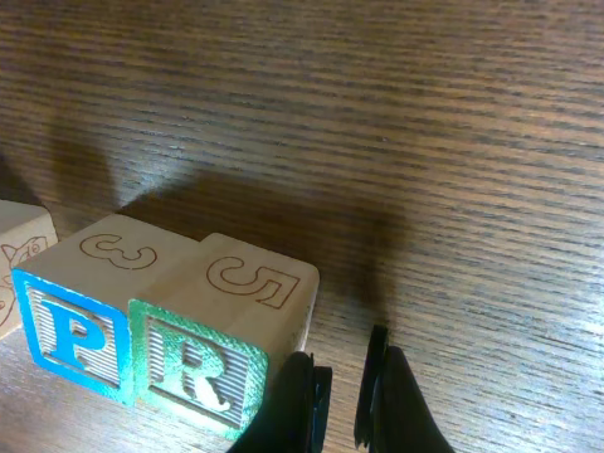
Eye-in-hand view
Camera-to-pixel <169, 368> range? Tell me briefly.
Looks like 0.085 metres.

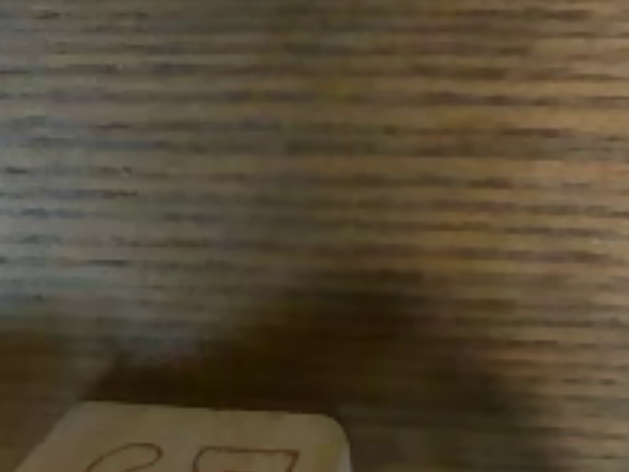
Camera-to-pixel <511, 184> range? Tell me briefly.
Looks like 0.092 metres.

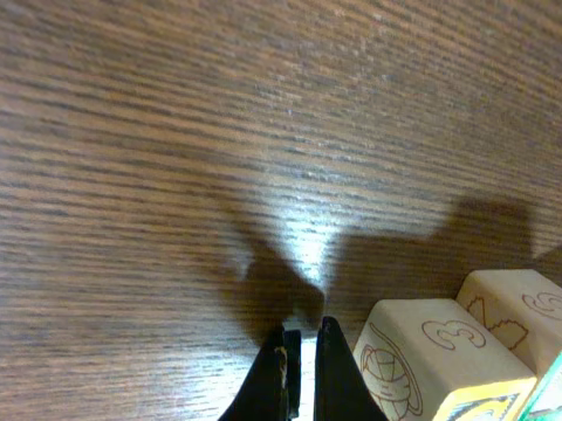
Camera-to-pixel <234, 159> range? Tell me briefly.
Looks like 0.072 metres.

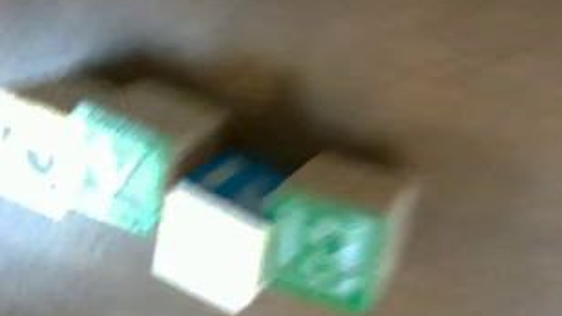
Camera-to-pixel <210, 130> range? Tell me briefly.
Looks like 0.186 metres.

